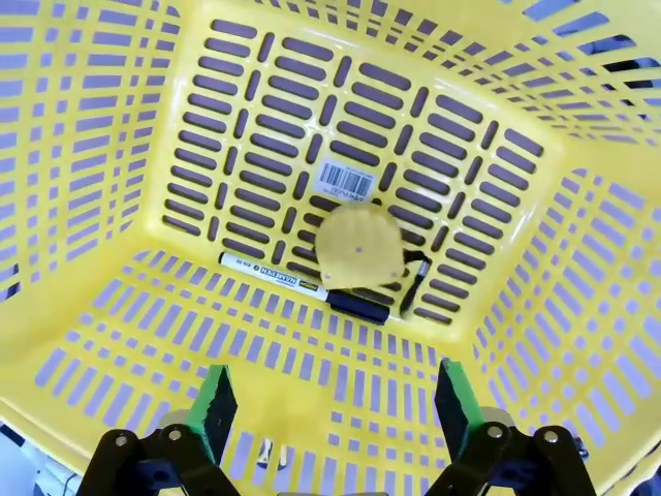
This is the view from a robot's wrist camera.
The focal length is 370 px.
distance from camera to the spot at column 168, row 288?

Its depth is about 247 mm.

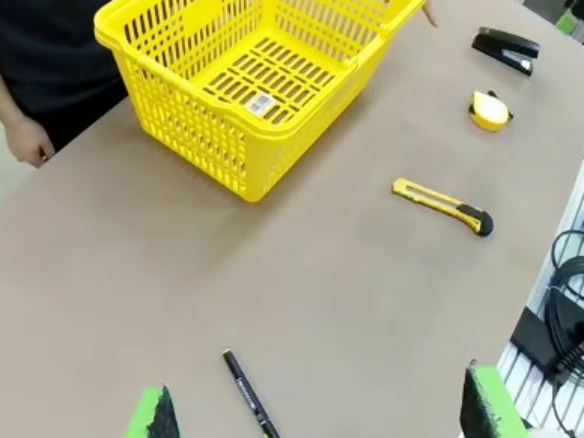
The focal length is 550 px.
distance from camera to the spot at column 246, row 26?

Its depth is about 779 mm.

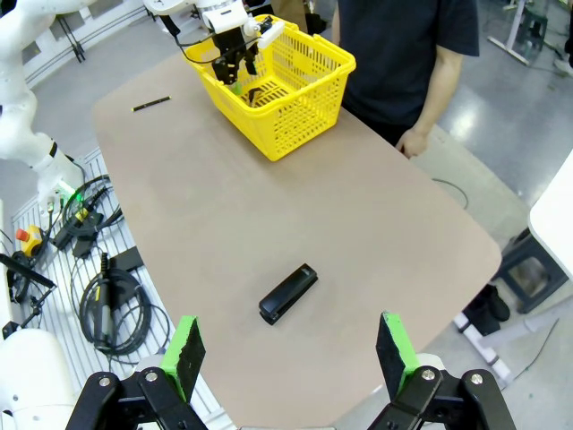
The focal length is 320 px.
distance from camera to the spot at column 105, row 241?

Its depth is about 851 mm.

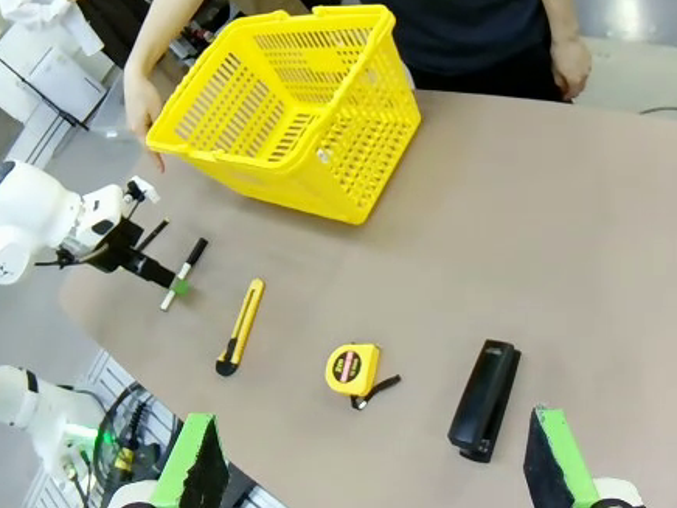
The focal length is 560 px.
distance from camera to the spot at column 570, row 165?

Its depth is about 630 mm.

